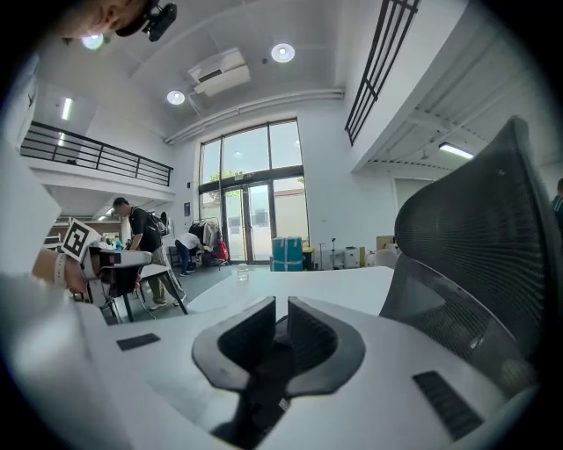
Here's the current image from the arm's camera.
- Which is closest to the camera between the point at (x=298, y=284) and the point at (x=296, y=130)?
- the point at (x=298, y=284)
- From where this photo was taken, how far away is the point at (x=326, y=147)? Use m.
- 2.91 meters
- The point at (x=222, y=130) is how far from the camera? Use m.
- 3.38 meters
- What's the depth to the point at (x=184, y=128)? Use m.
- 3.10 meters
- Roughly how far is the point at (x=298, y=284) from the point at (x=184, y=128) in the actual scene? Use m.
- 5.43 meters
